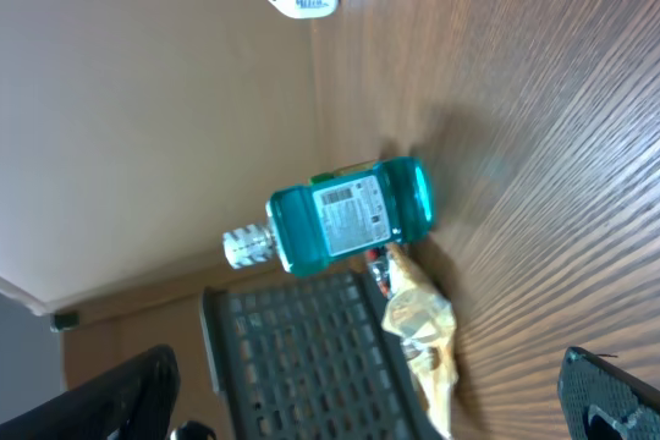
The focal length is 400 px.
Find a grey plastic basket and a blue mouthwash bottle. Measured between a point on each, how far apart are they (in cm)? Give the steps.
Grey plastic basket: at (308, 368), depth ≈ 59.3 cm
Blue mouthwash bottle: at (363, 209), depth ≈ 33.4 cm
Gap in the image plane ≈ 24.7 cm
Depth gap = 59.3 - 33.4 = 25.9 cm
Total distance = √(gap in the image plane² + depth gap²) = √(24.7² + 25.9²) = 35.8 cm
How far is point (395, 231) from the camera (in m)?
0.346
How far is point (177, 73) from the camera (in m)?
0.637
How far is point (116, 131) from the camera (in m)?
0.689
